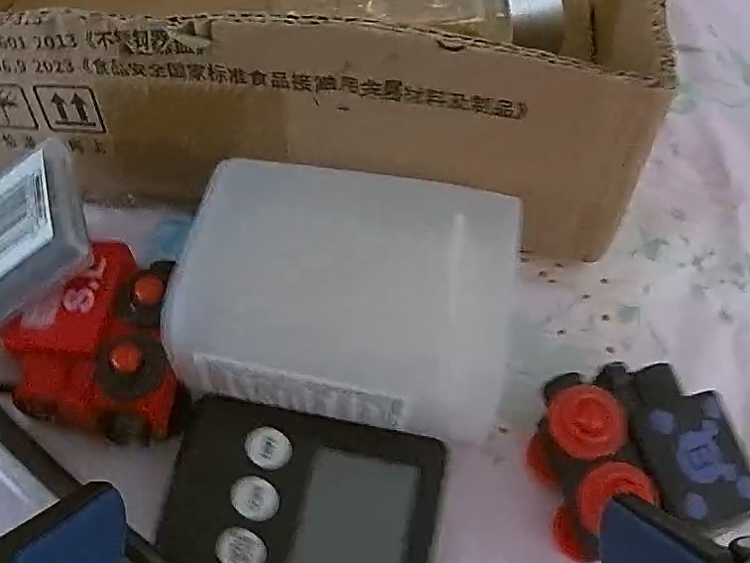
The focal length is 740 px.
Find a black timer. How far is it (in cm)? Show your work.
Position in the image: (299, 512)
Opposite edges: (170, 486), (432, 539)
Apparent span = √((432 - 170)² + (539 - 486)²) = 267 px
Actual span ≈ 6.7 cm
Depth = focal length · actual span / apparent span = 740 · 6.7 / 267 = 18.6 cm
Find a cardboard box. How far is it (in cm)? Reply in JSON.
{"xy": [18, 24], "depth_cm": 17.0}
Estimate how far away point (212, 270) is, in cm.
17.7
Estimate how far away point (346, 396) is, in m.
0.18
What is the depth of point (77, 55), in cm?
17.9
